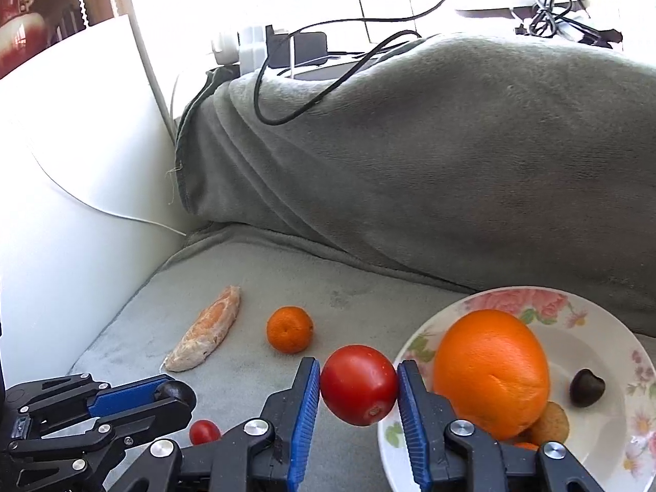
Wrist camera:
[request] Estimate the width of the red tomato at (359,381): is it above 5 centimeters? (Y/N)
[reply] N
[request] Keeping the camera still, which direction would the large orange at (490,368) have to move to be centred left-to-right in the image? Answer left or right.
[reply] left
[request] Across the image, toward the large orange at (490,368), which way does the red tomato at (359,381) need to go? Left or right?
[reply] right
